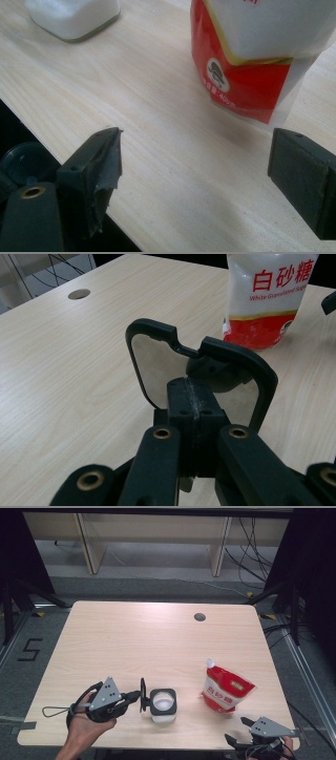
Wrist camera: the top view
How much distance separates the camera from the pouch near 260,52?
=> 0.107 m
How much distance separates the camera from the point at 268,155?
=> 0.152 m
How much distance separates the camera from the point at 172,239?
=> 0.126 m
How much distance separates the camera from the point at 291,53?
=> 0.102 m
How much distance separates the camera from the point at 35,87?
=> 0.192 m
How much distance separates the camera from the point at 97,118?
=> 0.173 m
